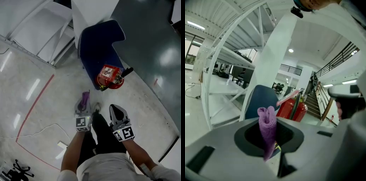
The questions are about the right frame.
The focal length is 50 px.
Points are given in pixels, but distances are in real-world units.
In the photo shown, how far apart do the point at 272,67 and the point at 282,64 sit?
602.3 cm

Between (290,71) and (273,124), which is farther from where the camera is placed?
(290,71)

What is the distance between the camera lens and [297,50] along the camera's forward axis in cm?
456.1

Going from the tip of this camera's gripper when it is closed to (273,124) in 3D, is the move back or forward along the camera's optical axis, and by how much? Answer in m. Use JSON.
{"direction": "back", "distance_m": 0.031}

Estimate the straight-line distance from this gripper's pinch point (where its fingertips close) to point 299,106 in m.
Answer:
0.156

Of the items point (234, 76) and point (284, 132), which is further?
point (234, 76)

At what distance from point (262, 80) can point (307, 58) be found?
6.418m

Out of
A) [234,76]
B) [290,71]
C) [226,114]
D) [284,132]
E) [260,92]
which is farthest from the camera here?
[290,71]

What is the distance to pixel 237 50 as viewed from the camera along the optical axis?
95.2 centimetres

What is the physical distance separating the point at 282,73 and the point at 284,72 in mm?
176

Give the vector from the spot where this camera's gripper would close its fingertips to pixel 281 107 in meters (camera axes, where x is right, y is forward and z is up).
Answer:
(0.036, 0.138, -0.030)

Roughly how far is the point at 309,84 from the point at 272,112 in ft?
7.999

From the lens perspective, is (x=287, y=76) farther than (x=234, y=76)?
Yes

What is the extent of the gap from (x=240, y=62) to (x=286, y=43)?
2.467 feet

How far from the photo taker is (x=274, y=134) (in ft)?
0.259

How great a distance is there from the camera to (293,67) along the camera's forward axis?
5557 mm

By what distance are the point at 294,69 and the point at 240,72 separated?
5.583 m

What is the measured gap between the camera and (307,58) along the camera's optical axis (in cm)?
482.0

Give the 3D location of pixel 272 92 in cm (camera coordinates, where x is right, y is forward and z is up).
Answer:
(-3.4, 61.6, -3.1)

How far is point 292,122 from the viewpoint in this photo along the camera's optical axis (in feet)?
0.251

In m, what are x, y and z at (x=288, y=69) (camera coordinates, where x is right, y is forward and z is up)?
(1.492, 5.638, 2.344)

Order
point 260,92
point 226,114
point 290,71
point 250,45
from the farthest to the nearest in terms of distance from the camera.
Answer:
point 290,71, point 250,45, point 226,114, point 260,92

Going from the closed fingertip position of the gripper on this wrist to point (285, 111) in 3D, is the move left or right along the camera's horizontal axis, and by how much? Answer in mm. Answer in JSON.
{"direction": "right", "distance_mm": 53}

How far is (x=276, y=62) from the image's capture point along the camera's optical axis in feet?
2.119

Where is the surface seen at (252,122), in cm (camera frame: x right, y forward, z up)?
(-3.6, 7.2, -5.2)

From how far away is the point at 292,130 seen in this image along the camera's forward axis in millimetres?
57

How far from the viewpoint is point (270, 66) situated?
1.818ft
